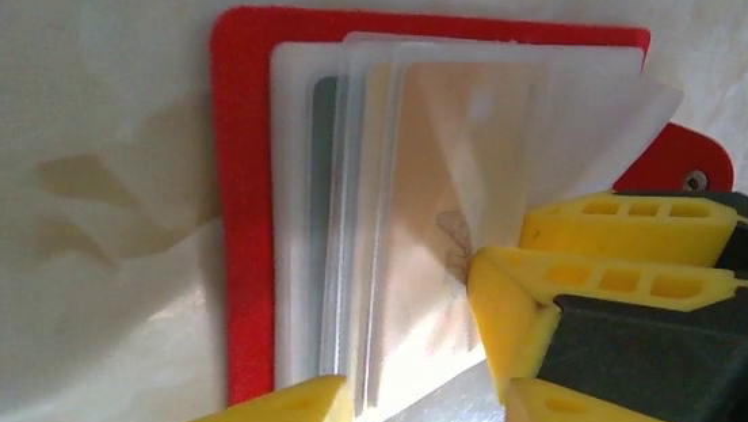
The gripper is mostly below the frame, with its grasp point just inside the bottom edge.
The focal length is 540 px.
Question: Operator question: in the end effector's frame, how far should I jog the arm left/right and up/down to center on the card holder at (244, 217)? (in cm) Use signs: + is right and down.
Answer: (-3.5, -2.7)

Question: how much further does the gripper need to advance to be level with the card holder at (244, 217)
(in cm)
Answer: 1.9

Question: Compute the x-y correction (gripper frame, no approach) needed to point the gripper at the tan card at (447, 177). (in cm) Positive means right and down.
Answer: (0.4, -2.2)

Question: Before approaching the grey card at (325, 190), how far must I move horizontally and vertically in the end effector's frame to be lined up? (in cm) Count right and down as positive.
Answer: (-2.0, -2.9)

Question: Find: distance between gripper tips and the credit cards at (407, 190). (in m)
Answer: 0.047

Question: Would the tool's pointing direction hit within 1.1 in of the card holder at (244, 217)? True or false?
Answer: False

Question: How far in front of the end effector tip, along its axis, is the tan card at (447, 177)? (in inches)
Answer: 2.0

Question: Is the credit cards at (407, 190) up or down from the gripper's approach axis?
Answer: up

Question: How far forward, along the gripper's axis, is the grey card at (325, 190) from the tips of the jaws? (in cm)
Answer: 2.7

